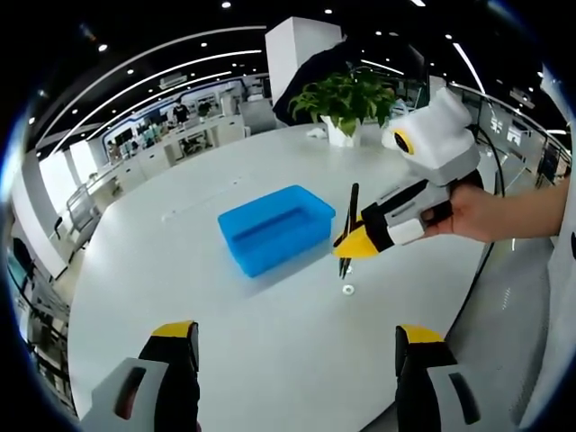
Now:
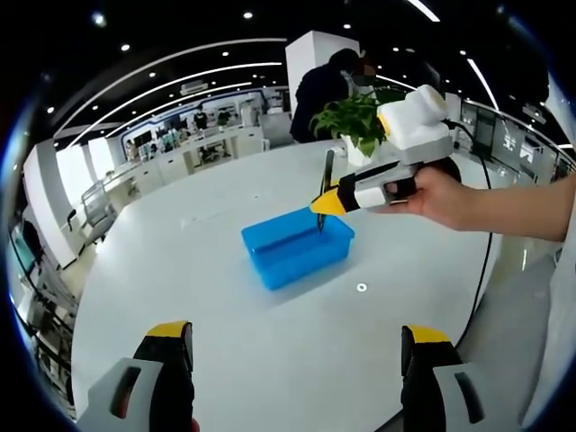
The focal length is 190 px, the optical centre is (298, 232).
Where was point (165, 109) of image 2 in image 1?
[144, 105]
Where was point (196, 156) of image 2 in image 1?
[178, 149]
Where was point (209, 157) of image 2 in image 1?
[191, 148]
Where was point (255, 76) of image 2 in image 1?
[234, 64]
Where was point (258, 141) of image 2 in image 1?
[239, 129]
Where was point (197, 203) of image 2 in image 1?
[177, 195]
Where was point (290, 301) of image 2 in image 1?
[271, 288]
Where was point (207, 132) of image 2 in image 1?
[188, 124]
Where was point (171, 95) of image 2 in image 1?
[150, 90]
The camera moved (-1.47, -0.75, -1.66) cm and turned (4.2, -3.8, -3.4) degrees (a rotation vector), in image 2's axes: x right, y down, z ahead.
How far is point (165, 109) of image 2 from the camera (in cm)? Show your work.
Match in image 1: (144, 105)
Lens distortion: too large to triangulate
Depth: about 316.7 cm
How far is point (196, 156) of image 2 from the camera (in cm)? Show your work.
Match in image 1: (178, 149)
Lens distortion: too large to triangulate
Depth: about 337.8 cm
